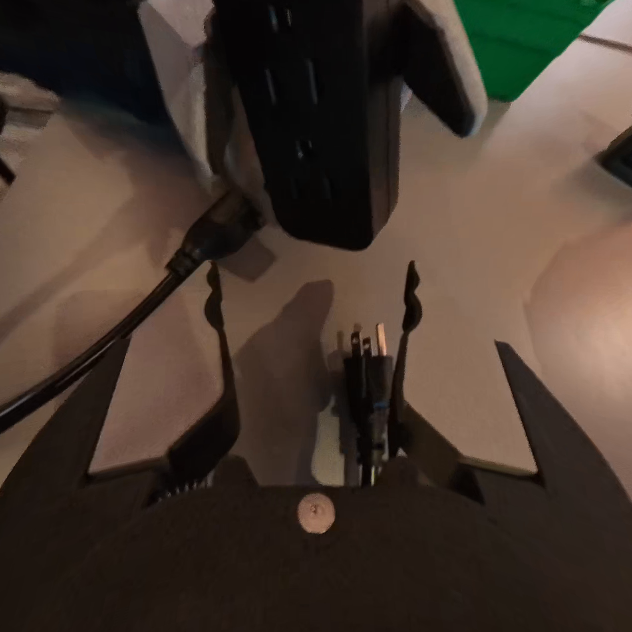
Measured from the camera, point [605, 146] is 13 inches away.
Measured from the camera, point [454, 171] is 11 inches away.
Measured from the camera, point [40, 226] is 8 inches away.
